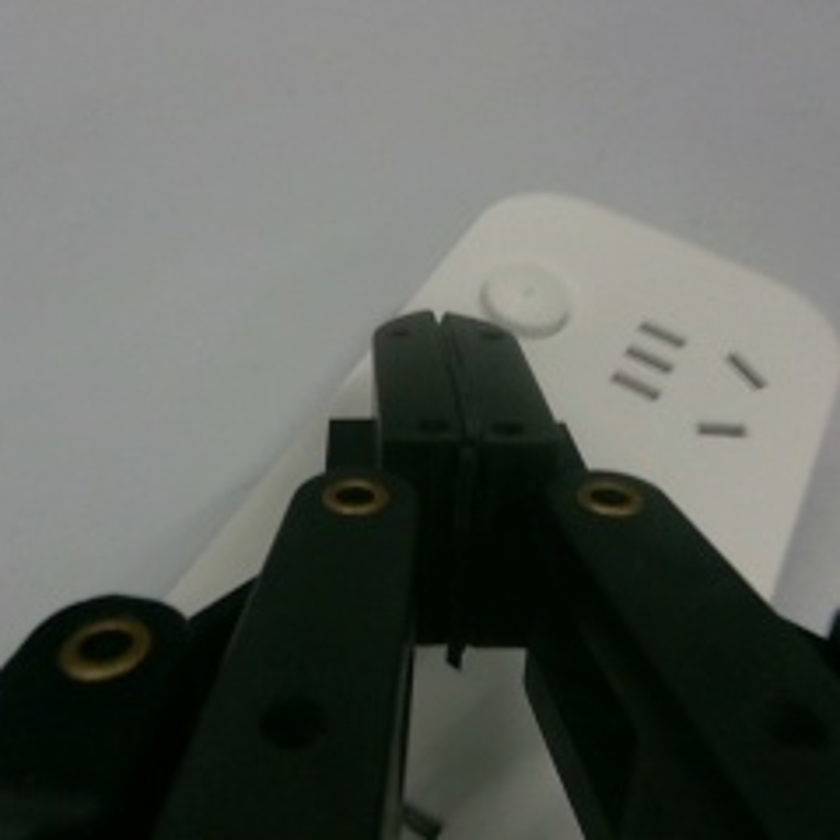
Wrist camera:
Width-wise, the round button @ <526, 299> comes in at 0.6 inches.
